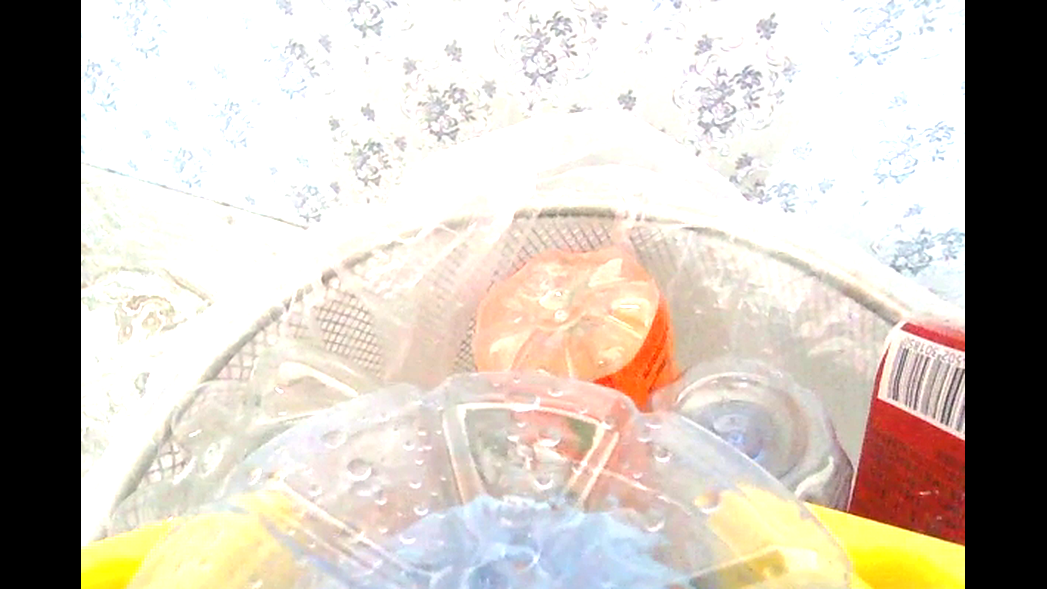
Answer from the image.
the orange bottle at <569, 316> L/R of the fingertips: right
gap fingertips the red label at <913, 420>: 10.9 centimeters
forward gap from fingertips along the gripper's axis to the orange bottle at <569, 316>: 9.1 centimeters
